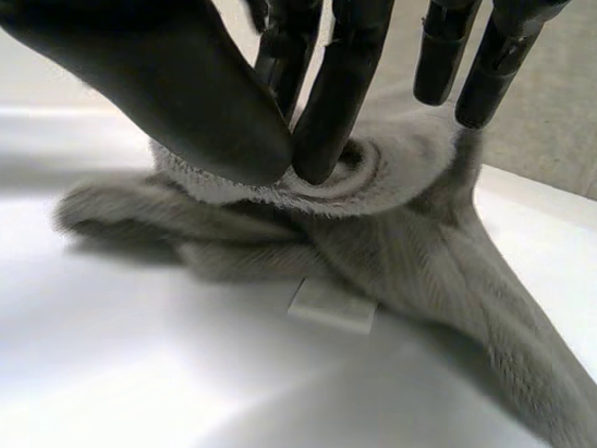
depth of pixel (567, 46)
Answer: Depth: 58 cm.
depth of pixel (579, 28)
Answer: Depth: 57 cm.
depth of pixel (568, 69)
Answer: Depth: 59 cm.
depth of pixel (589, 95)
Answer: Depth: 57 cm.
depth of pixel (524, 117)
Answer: Depth: 64 cm.
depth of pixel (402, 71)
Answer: Depth: 80 cm.
